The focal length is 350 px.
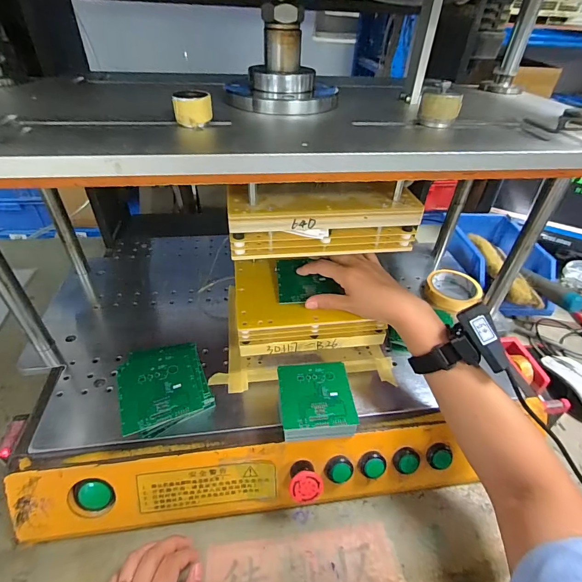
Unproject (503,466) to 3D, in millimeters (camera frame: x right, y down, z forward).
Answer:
(207, 171, 341)

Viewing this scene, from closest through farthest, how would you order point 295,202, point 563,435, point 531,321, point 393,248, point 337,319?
point 295,202 → point 393,248 → point 337,319 → point 563,435 → point 531,321

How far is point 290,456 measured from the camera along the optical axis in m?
0.409

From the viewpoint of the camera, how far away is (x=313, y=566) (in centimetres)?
38.0

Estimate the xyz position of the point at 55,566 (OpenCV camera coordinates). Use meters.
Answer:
(-0.251, 0.294, 0.373)

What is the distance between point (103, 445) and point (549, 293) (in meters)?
0.727

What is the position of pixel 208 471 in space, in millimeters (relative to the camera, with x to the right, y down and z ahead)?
(-93, 205, 397)

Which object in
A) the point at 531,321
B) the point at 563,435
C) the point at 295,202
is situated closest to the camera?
the point at 295,202

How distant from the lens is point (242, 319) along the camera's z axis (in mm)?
438

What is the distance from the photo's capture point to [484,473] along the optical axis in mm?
363

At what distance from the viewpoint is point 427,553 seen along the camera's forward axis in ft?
1.299

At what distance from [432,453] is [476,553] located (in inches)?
4.29

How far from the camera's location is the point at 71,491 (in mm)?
378

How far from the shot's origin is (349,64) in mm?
1692

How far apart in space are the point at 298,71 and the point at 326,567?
0.549 m

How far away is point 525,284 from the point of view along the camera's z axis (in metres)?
0.615

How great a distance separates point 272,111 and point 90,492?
469 mm

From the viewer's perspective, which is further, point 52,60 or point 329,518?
point 52,60

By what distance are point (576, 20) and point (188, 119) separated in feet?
5.974

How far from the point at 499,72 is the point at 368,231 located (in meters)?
0.377

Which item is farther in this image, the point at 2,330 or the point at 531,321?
the point at 531,321

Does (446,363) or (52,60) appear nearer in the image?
(446,363)

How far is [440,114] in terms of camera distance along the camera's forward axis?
0.347 m
